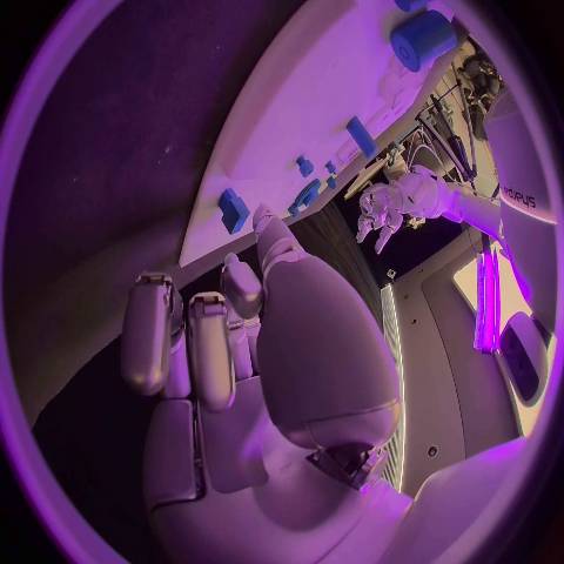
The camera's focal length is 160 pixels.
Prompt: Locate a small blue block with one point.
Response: (234,210)

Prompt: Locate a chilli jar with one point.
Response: I don't see the chilli jar anywhere in the frame.

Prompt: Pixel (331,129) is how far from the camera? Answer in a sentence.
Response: The camera is separated from pixel (331,129) by 118 millimetres.

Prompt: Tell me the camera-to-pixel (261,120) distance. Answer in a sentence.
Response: From where the picture was taken, pixel (261,120) is about 66 millimetres away.

